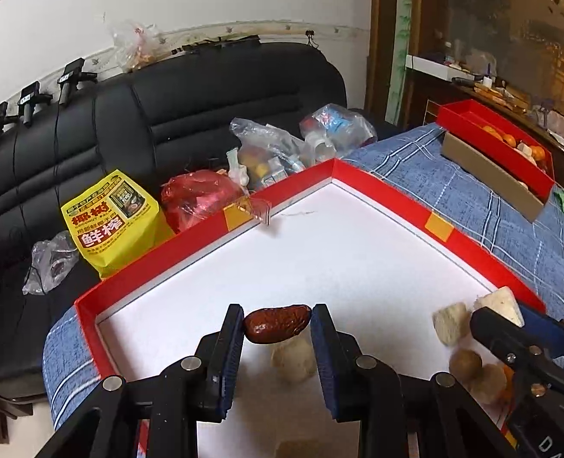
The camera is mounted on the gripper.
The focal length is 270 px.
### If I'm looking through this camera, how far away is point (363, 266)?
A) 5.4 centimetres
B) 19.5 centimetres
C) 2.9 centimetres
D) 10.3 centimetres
B

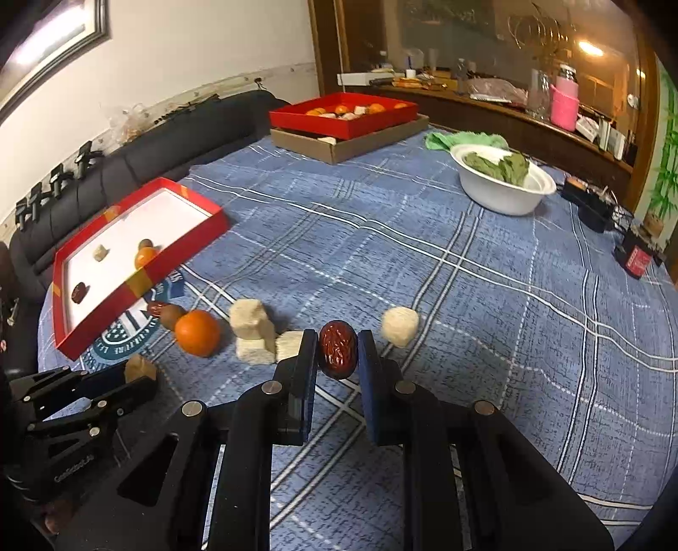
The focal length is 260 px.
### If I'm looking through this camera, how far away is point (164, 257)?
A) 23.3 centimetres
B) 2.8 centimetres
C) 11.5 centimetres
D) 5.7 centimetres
A

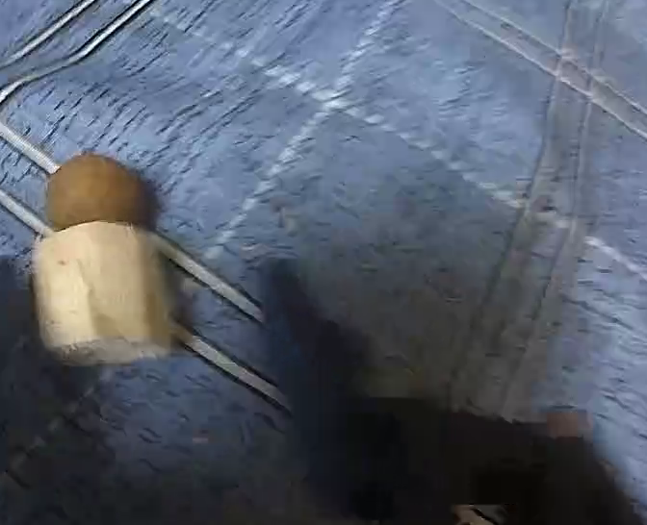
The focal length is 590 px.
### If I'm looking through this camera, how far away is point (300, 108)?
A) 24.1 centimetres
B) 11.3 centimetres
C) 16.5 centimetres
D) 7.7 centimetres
C

